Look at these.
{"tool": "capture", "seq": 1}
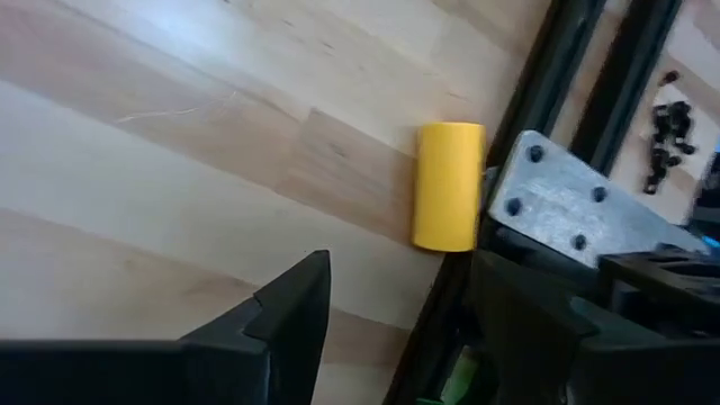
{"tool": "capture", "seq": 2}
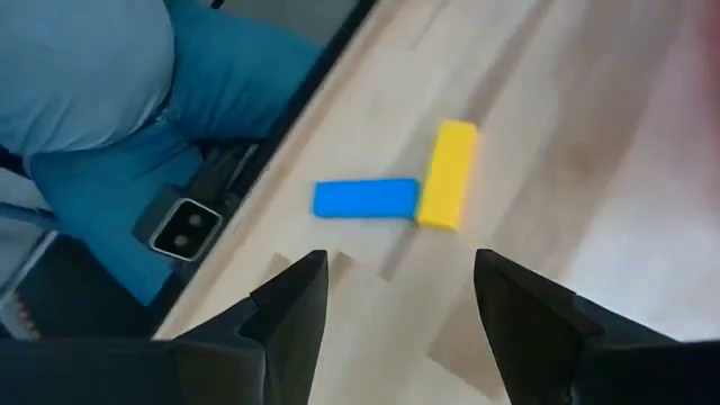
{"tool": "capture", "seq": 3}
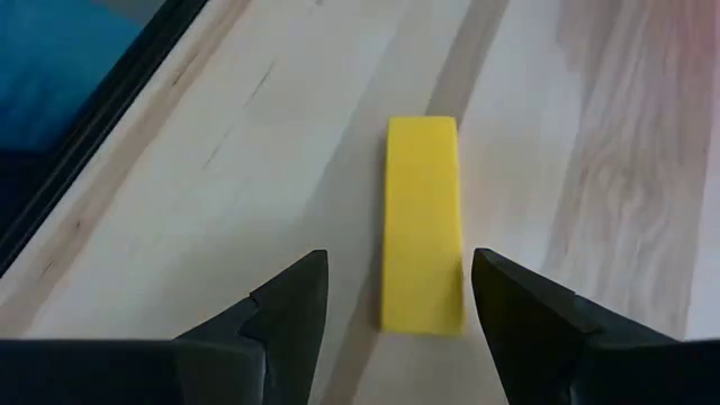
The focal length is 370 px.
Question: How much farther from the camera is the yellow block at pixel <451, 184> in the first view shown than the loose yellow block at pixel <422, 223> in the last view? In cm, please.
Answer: 5.6cm

